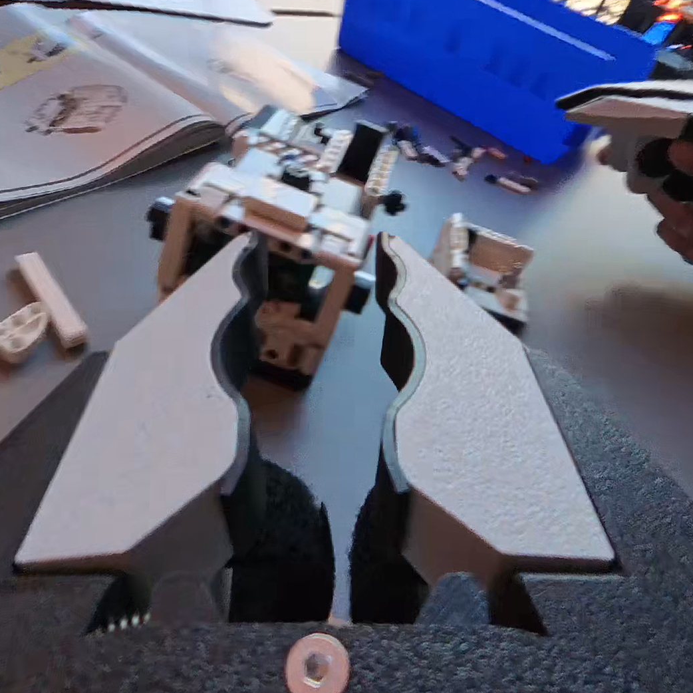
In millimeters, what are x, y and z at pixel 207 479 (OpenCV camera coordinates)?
(-19, 17, 73)

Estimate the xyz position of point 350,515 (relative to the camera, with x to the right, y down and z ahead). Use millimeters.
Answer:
(1, 59, 199)

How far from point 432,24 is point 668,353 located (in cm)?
36.1

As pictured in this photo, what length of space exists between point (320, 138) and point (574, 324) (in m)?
0.20

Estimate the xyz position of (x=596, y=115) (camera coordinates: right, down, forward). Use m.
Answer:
(0.152, -0.142, 0.321)

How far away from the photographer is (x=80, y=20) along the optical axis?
0.38m

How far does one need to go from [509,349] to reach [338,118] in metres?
0.39

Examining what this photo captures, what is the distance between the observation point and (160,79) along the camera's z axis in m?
0.35

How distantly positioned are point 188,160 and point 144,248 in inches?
3.63

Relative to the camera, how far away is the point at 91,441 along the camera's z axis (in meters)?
0.08

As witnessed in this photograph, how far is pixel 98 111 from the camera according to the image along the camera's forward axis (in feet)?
0.98

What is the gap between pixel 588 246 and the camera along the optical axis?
40.4 centimetres

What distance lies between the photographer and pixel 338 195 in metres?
0.22

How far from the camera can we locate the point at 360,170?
27.3cm

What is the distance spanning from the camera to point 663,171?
1.106 ft

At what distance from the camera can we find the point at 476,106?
502 mm
